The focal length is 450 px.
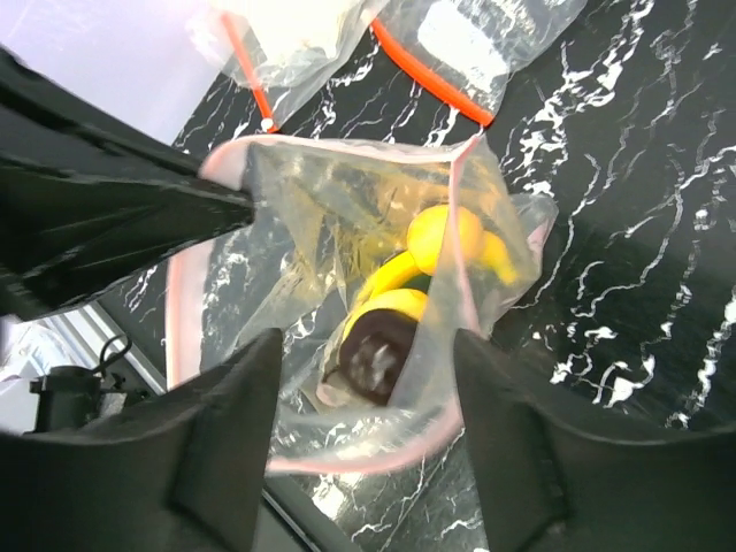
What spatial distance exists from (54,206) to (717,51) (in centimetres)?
53.7

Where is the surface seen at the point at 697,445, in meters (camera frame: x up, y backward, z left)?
(-0.015, -0.041, -0.030)

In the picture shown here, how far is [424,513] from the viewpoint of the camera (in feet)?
1.328

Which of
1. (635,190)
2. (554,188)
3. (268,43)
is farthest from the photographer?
(268,43)

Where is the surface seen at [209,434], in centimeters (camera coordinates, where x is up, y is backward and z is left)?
(-2.7, -8.0, 2.9)

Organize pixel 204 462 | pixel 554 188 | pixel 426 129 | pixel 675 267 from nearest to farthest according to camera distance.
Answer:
pixel 204 462 → pixel 675 267 → pixel 554 188 → pixel 426 129

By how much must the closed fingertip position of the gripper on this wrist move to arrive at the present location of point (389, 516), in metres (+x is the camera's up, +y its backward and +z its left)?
(-0.200, -0.267, -0.017)

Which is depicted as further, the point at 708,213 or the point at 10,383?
the point at 10,383

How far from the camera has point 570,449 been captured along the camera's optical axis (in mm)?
60

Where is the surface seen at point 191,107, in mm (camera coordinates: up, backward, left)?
(270, -696, 282)

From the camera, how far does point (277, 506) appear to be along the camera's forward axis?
0.464m

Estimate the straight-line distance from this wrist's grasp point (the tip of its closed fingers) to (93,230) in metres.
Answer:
0.098

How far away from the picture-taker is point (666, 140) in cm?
41.0

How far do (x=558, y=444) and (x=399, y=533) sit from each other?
402mm

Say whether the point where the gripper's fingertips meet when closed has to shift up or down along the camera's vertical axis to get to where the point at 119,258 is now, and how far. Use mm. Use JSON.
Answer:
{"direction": "up", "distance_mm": 28}

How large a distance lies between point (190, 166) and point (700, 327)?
1.297 feet

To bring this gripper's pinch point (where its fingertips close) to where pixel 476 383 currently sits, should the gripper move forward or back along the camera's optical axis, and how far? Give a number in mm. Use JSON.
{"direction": "back", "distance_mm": 37}

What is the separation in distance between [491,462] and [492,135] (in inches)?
17.33

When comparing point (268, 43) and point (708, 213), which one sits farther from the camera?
point (268, 43)

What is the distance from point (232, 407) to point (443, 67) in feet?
1.685

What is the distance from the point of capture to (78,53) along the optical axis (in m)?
0.581

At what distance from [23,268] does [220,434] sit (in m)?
0.105

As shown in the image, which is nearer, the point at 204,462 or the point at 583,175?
the point at 204,462

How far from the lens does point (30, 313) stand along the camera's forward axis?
15.2 cm

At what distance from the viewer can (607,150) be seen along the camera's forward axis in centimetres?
42.9

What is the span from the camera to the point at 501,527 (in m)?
0.092

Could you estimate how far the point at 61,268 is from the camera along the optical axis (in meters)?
0.153
